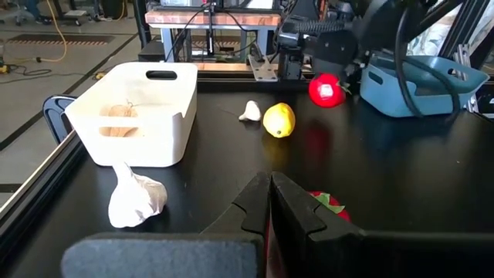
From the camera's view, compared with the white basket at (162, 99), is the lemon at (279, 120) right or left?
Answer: right
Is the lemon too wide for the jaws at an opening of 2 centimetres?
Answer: yep
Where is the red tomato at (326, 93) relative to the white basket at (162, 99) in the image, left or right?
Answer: right
